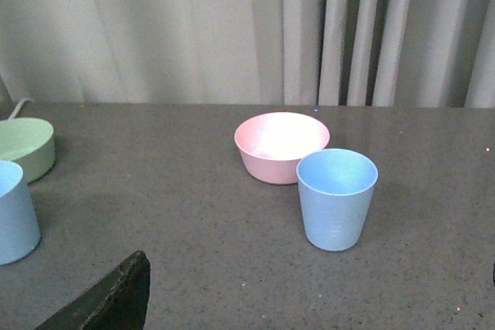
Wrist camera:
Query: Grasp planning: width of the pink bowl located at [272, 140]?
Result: 10.7 cm, roughly.
